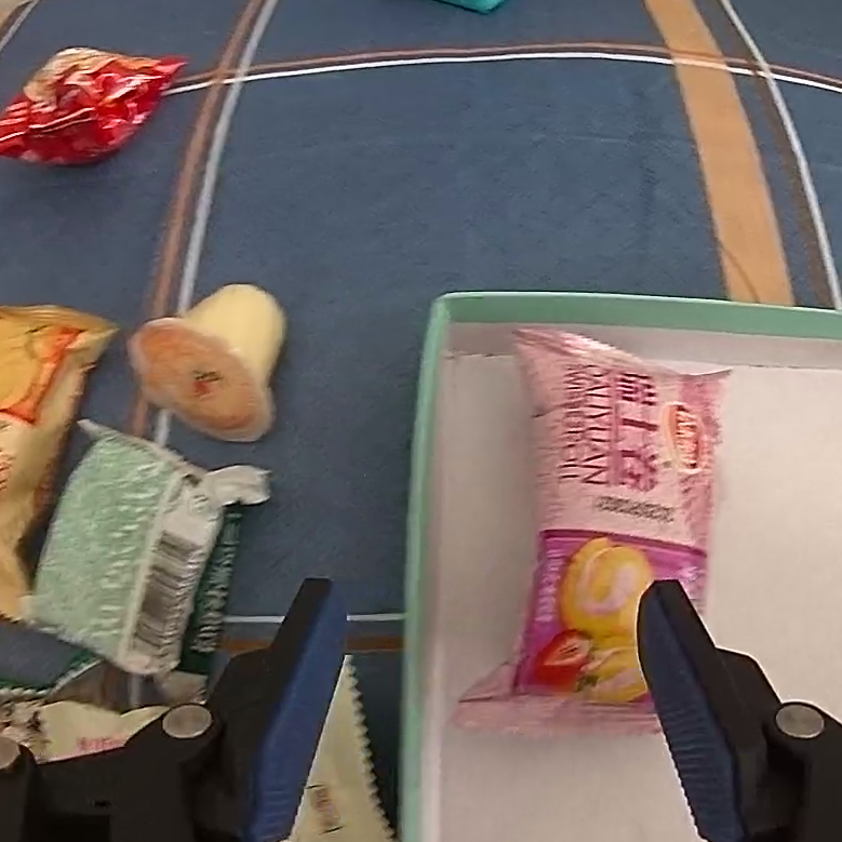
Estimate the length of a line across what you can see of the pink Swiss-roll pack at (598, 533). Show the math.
Real size ≈ 9.6 cm
Edges: (567, 728), (628, 352)
Size in the image = sqrt((628 - 567)^2 + (728 - 352)^2) = 381 px
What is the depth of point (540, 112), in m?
0.24
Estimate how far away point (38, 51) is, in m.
0.27
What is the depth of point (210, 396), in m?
0.18
